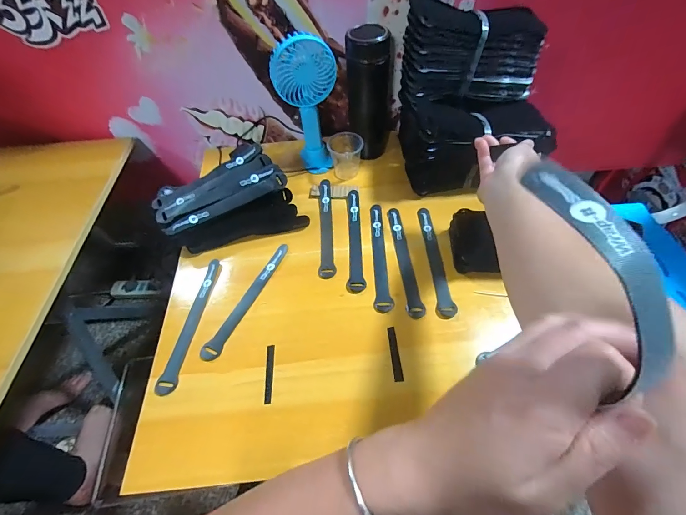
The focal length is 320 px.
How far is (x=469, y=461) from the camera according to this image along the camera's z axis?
154mm

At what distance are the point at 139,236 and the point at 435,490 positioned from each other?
1.191 meters

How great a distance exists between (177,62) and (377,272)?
565mm

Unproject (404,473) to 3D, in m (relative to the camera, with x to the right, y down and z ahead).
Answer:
(0.032, 0.113, 0.170)

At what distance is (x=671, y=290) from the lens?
578 mm

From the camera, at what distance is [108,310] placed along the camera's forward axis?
103.1cm

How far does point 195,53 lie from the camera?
0.617m

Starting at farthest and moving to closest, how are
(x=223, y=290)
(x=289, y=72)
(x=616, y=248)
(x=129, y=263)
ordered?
(x=129, y=263) → (x=289, y=72) → (x=223, y=290) → (x=616, y=248)

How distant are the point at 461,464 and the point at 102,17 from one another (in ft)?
2.775

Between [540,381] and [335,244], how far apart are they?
1.313ft

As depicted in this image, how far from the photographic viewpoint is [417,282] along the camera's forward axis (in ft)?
1.569

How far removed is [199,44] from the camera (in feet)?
1.987

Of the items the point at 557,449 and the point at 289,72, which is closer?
the point at 557,449

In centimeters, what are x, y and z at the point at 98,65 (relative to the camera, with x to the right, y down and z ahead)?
(-47.9, -37.6, 63.7)

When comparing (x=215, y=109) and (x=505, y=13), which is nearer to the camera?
(x=505, y=13)

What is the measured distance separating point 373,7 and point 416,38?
0.123 metres

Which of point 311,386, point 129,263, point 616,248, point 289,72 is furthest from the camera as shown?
point 129,263

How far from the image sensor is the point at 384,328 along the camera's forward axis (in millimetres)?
440

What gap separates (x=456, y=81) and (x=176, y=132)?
591mm

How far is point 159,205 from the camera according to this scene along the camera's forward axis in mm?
537

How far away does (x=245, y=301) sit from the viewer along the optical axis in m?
0.478

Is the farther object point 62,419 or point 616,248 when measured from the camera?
point 62,419

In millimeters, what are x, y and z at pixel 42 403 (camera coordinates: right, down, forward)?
(-785, 380, 846)
